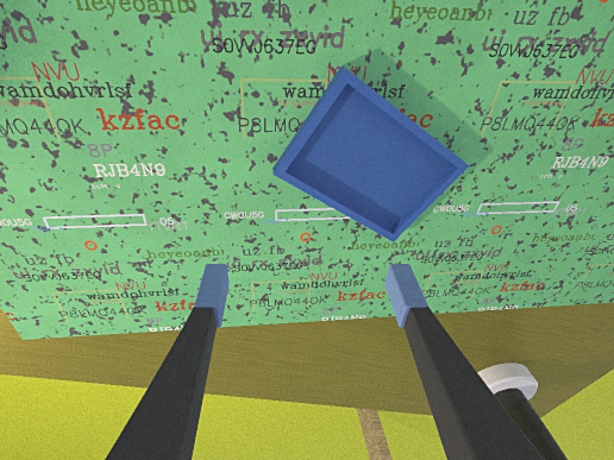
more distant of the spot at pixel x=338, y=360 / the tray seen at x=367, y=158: The spot at pixel x=338, y=360
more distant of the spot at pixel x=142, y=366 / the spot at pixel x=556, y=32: The spot at pixel x=142, y=366
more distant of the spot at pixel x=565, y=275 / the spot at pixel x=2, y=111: The spot at pixel x=565, y=275
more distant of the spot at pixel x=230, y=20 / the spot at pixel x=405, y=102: The spot at pixel x=405, y=102
